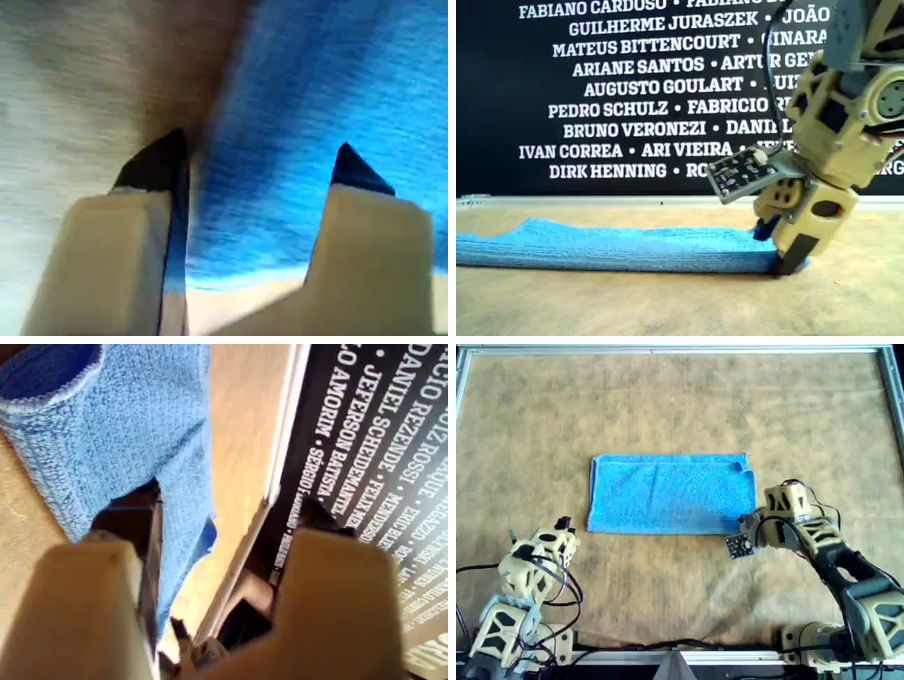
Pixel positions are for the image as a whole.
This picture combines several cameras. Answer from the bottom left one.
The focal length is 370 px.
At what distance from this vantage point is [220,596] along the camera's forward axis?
0.717m

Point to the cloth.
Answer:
[126,435]
